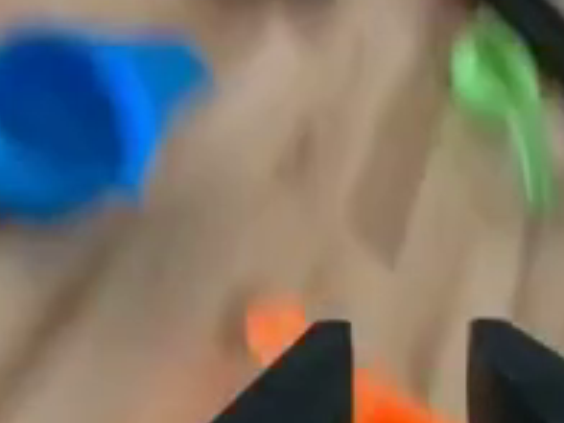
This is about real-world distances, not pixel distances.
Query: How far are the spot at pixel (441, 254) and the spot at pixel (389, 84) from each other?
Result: Around 12.3 cm, point to point.
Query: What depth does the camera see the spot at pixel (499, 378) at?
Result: It's 9.0 cm away.
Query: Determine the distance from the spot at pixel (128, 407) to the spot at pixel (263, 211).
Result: They're about 13.8 cm apart.
